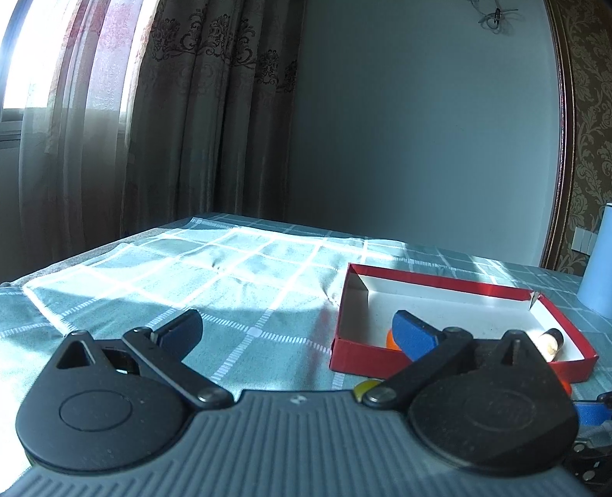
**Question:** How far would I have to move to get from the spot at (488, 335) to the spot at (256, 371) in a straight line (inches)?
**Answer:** approx. 11 inches

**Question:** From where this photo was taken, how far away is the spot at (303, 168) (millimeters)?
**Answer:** approx. 1360 millimeters

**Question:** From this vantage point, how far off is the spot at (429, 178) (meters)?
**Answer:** approx. 1.11 meters

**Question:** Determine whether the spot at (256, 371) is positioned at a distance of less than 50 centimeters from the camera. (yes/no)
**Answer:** yes

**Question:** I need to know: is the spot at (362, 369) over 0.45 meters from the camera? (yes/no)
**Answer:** no

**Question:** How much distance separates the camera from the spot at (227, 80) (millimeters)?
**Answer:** approx. 903 millimeters

